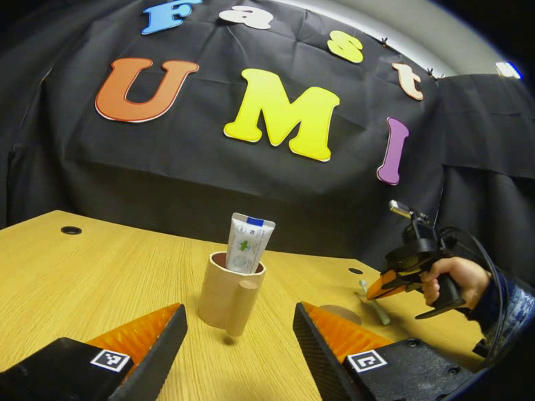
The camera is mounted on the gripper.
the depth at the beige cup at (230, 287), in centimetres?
24 centimetres
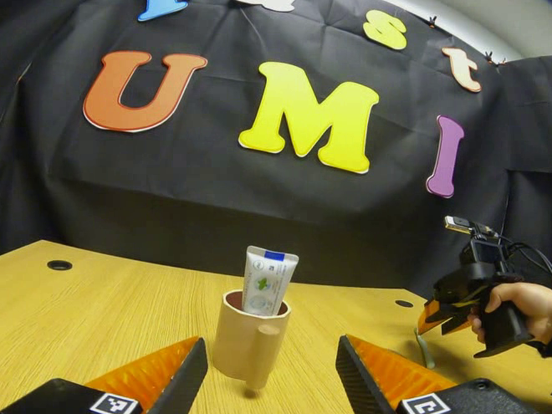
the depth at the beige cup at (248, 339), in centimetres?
24 centimetres
